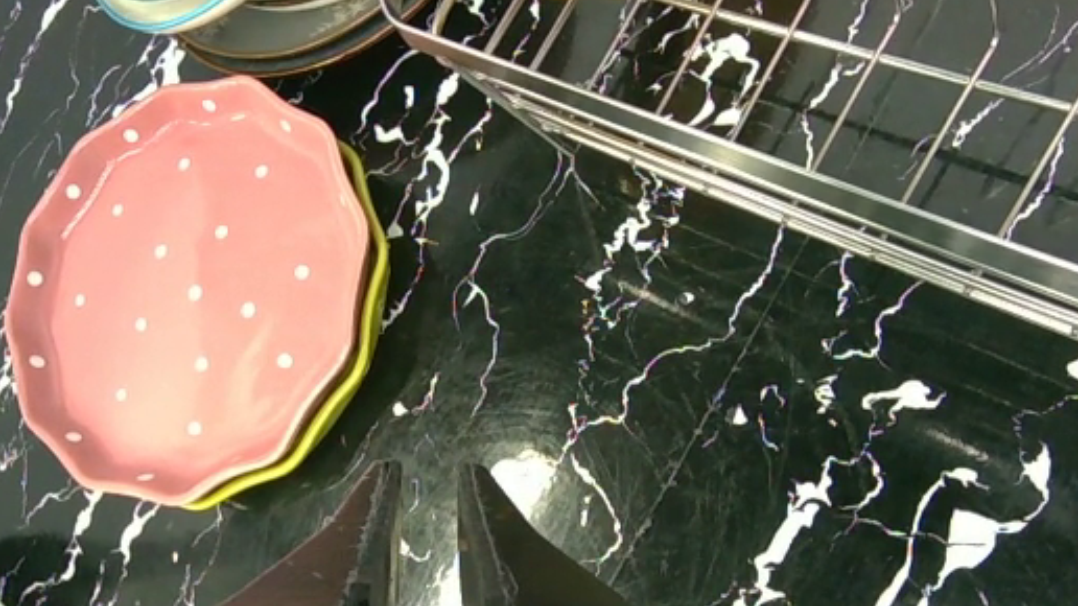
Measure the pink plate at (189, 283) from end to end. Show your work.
True size: about 19.2 cm
Edges: (74, 476), (299, 112)
Size in pixels = sqrt((299 - 74)^2 + (476 - 112)^2) = 428 px
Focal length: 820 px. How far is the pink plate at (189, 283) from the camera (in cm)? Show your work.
Depth = focal length * true size / size in pixels = 820 * 19.2 / 428 = 36.8 cm
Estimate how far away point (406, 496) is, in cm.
34.1
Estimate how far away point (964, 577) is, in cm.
25.3
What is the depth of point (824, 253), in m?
0.292
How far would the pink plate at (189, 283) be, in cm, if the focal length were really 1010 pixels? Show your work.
Depth = focal length * true size / size in pixels = 1010 * 19.2 / 428 = 45.3 cm
